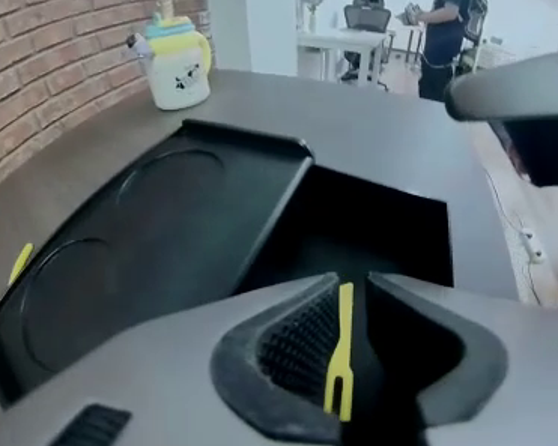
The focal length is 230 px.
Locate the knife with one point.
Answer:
(343, 344)

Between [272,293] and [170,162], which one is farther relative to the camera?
[170,162]

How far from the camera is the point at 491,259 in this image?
0.162 meters

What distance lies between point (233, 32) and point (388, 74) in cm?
318.4

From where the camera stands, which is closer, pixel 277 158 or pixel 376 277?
pixel 376 277

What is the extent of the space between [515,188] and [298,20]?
2.013 m

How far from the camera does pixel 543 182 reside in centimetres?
7.9

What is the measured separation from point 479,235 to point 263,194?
21.7 cm

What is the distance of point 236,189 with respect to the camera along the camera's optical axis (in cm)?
16.1

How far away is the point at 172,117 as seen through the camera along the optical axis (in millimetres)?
399

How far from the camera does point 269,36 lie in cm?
79.3

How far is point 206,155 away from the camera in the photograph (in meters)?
0.187

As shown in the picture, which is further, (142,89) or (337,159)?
(142,89)

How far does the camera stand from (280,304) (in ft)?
0.290

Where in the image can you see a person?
[448, 11]

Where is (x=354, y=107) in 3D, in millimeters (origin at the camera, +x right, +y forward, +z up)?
(138, 381, 222)

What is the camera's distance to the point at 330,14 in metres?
1.569

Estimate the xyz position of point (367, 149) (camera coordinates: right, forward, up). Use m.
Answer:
(0.123, 0.290, 0.102)

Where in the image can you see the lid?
(139,251)

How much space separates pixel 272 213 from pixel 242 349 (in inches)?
3.58
